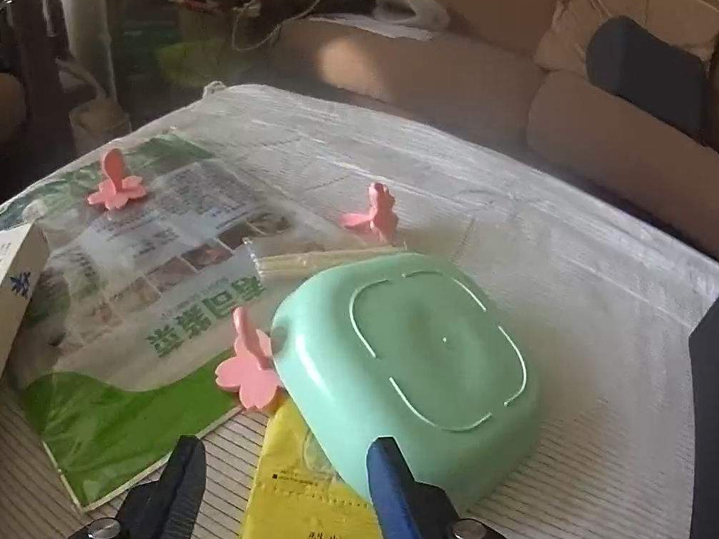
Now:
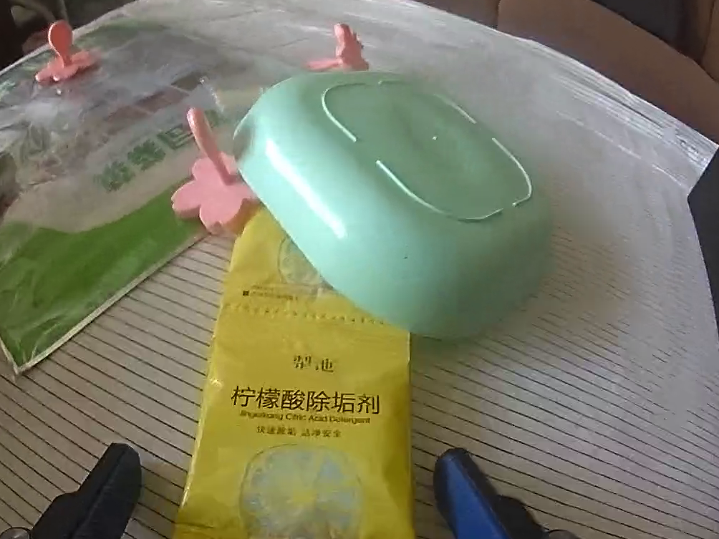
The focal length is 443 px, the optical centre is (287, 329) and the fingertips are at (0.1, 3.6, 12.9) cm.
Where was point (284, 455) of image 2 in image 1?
out of view
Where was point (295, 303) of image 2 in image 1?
[314, 488]
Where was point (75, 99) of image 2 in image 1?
[126, 236]
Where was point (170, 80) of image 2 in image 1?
[216, 231]
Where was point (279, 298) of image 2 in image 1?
[301, 482]
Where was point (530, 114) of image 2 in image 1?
[544, 268]
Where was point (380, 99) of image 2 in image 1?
[402, 297]
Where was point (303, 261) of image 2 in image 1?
[322, 454]
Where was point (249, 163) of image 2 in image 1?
[283, 362]
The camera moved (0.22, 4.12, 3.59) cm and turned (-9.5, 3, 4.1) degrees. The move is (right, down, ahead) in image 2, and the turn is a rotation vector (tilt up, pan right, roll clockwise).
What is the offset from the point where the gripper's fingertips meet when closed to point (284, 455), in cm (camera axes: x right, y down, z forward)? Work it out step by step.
In image 1: out of view, so can't triangulate
Depth by eye ≈ 10.8 cm
Right of the camera = (x − centre x) × depth / focal length = (284 − 287) × 10.8 / 443 = -0.1 cm
Down from the camera = (y − centre y) × depth / focal length = (455 − 329) × 10.8 / 443 = 3.1 cm
Offset = (right, down, depth) − fingertips = (-0.1, 3.1, 10.8) − (0.1, 3.6, 12.9) = (-0.2, -0.5, -2.1) cm
Between the fingers? maybe
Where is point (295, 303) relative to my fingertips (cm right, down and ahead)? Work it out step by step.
In image 1: (314, 488)
Lens distortion: too large to triangulate
Depth by eye ≈ 13.5 cm
Right of the camera = (x − centre x) × depth / focal length = (295 − 287) × 13.5 / 443 = 0.2 cm
Down from the camera = (y − centre y) × depth / focal length = (303 − 329) × 13.5 / 443 = -0.8 cm
Offset = (right, down, depth) − fingertips = (0.2, -0.8, 13.5) − (0.1, 3.6, 12.9) = (0.1, -4.4, 0.6) cm
Between the fingers? no
